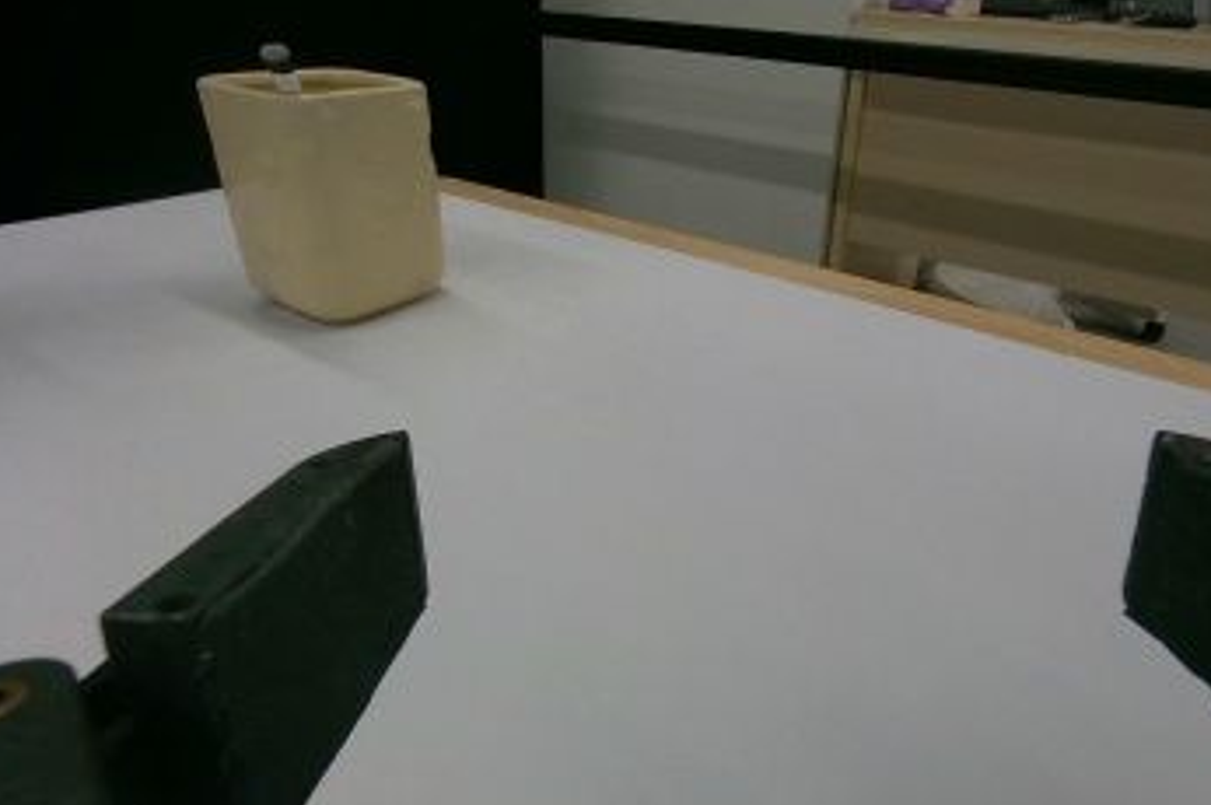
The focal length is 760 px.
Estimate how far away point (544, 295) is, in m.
0.43
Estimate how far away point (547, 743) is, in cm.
17.9
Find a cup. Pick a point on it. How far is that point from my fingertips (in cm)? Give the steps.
Where the fingertips would meet: pixel (765, 456), depth ≈ 11.2 cm
Cup: pixel (330, 190), depth ≈ 34.8 cm
Forward = object depth - fingertip depth = 34.8 - 11.2 = 23.6 cm
Right of the fingertips ≈ -18.1 cm
Down from the fingertips ≈ -10.8 cm
Distance = √(forward² + right² + down²) = √(23.6² + (-18.1)² + (-10.8)²) = 31.6 cm
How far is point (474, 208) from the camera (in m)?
0.58
